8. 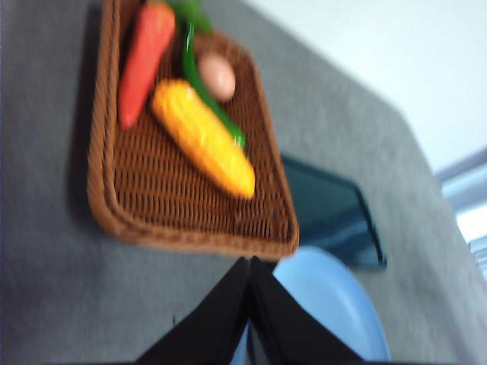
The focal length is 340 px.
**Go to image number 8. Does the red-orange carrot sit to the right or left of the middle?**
left

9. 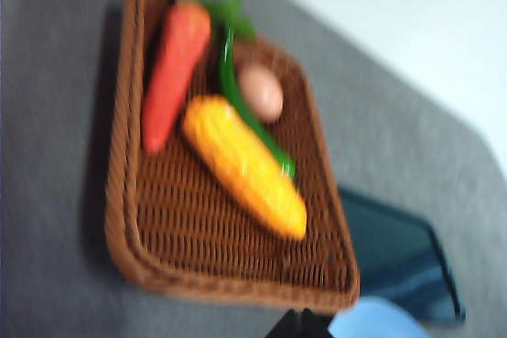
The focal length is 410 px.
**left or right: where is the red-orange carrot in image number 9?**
left

